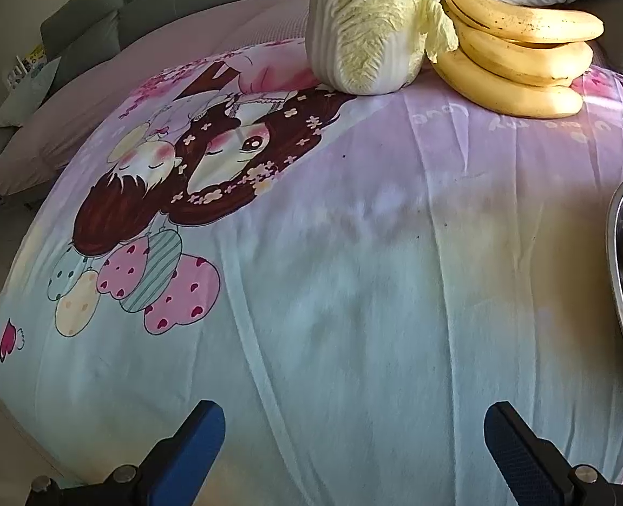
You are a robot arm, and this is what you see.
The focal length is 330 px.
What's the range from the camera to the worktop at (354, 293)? 19.2cm
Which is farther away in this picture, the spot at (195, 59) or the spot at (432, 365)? the spot at (195, 59)
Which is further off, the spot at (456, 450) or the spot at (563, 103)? the spot at (563, 103)
